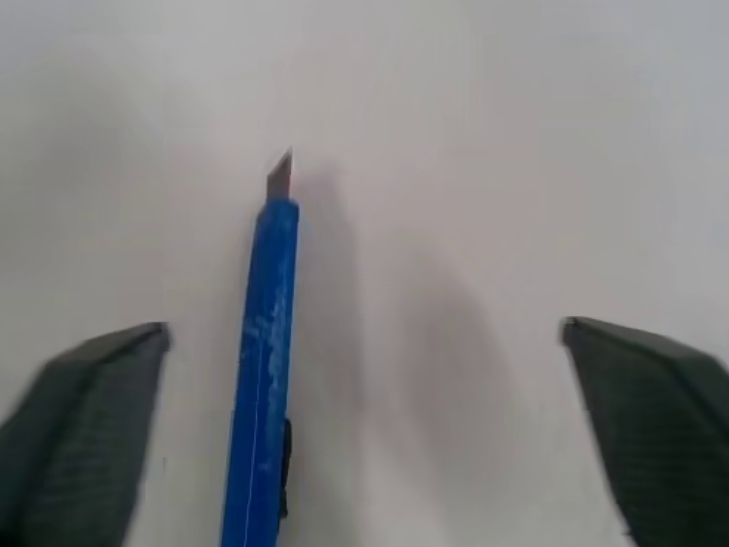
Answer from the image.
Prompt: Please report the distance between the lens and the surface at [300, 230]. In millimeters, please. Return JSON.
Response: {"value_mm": 138}

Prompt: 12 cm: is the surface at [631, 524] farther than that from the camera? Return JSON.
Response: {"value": false}

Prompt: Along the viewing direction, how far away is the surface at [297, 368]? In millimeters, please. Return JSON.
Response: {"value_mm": 125}

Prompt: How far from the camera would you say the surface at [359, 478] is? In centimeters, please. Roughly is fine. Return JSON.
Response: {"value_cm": 11}

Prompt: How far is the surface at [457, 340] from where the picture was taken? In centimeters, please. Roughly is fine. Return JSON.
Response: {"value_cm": 12}

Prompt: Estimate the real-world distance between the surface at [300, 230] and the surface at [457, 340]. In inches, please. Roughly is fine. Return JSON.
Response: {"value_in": 2}

